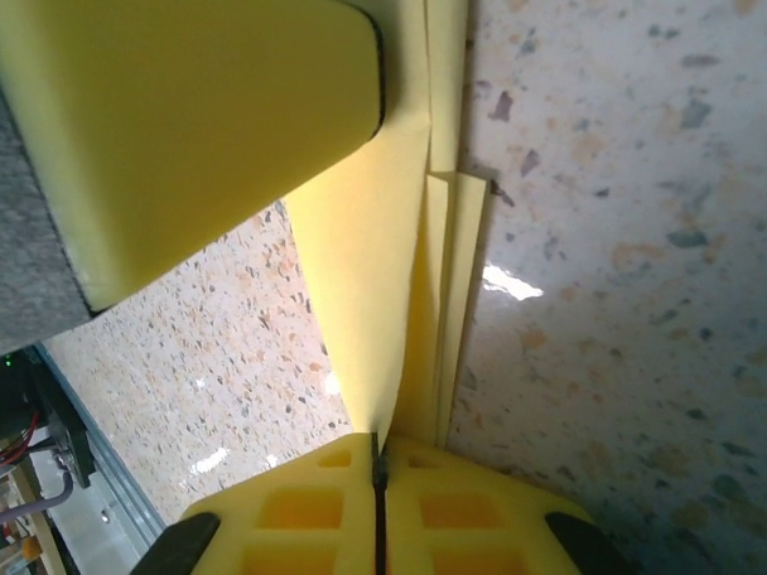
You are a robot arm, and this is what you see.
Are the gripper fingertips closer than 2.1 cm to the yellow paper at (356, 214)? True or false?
false

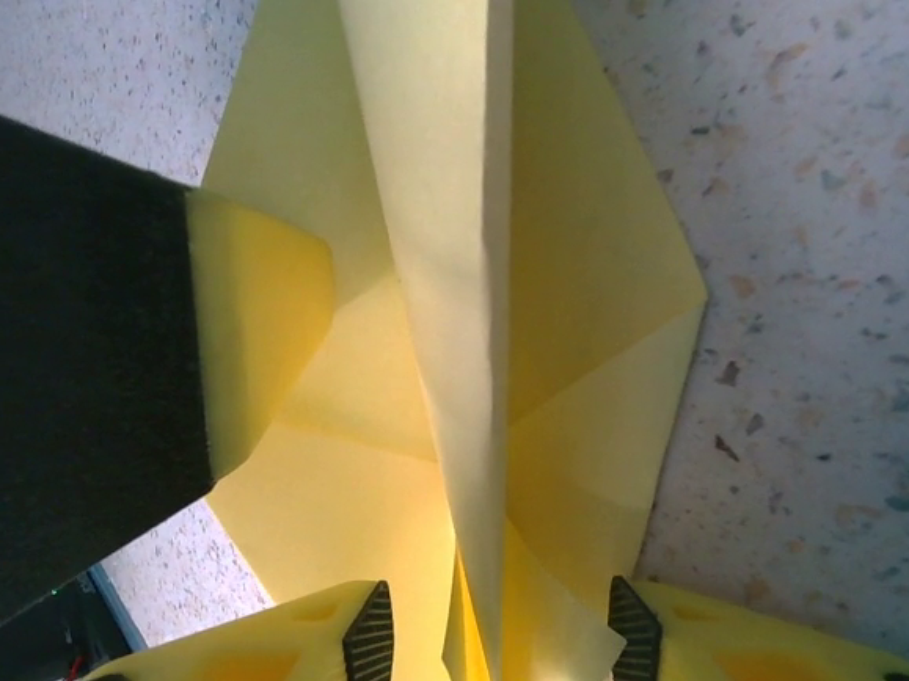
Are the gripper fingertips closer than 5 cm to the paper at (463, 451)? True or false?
true

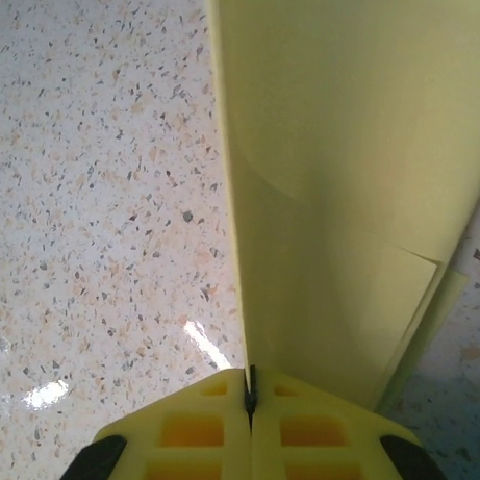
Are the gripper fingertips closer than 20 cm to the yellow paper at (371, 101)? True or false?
true

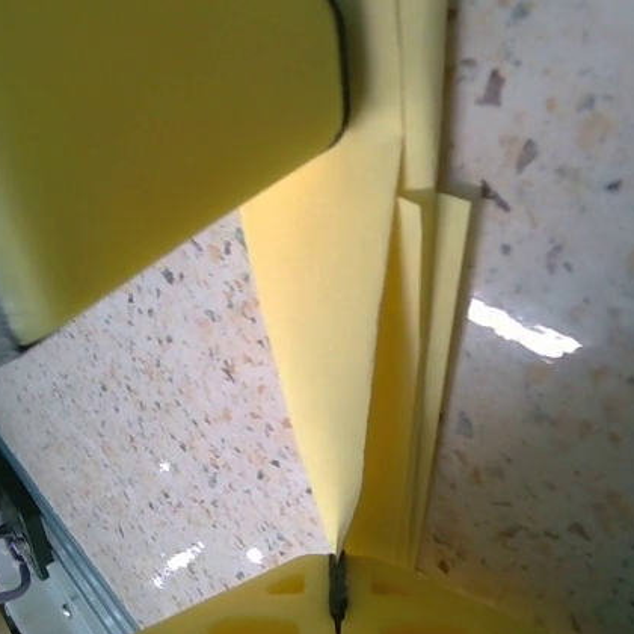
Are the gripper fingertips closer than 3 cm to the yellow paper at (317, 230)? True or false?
false

